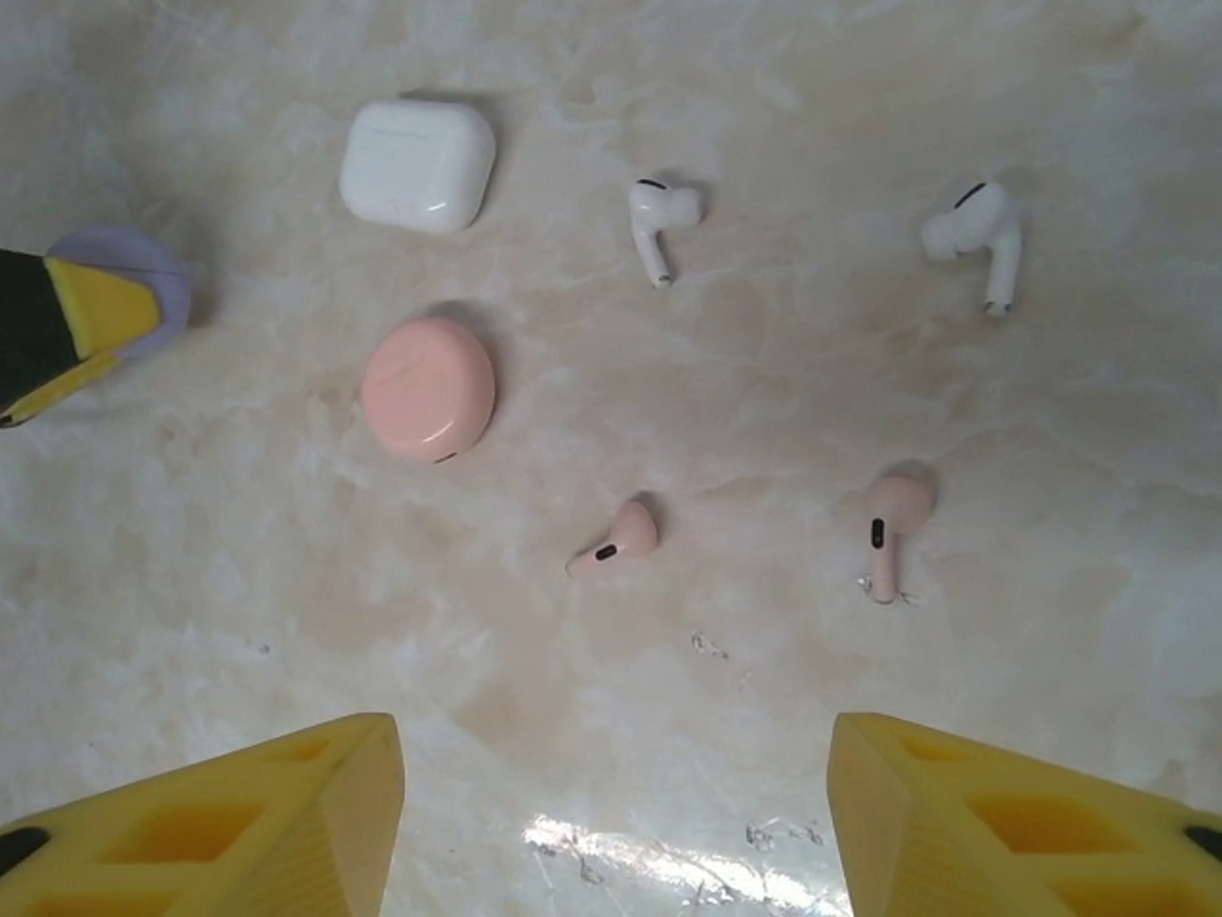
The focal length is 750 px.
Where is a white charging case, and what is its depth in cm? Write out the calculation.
Pixel: (417, 163)
Edges: (406, 226), (429, 103)
Size in the image = √((429 − 406)² + (226 − 103)²) = 125 px
Physical size ≈ 4.2 cm
Depth = focal length × physical size ÷ size in the image = 750 × 4.2 ÷ 125 = 25.2 cm
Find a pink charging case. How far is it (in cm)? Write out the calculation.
Pixel: (432, 390)
Edges: (428, 318), (428, 461)
Size in the image = 461 − 318 = 143 px
Physical size ≈ 4.7 cm
Depth = focal length × physical size ÷ size in the image = 750 × 4.7 ÷ 143 = 24.7 cm
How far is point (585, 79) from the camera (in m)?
0.253
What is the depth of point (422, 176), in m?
0.253
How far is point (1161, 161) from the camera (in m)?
0.182
